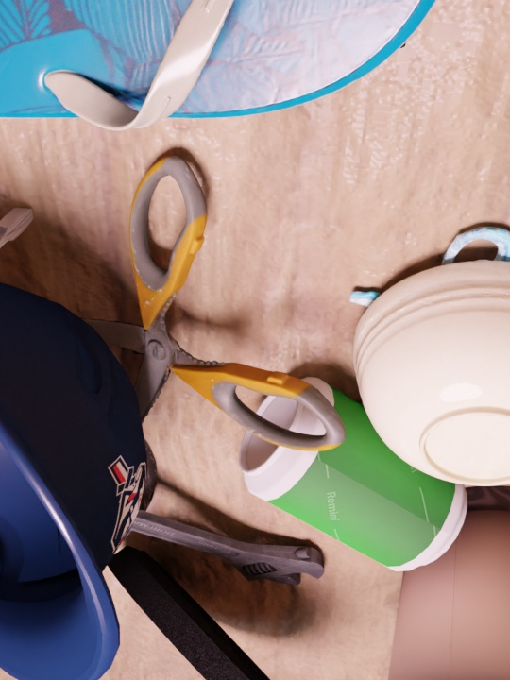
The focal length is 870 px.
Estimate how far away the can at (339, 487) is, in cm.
58.3
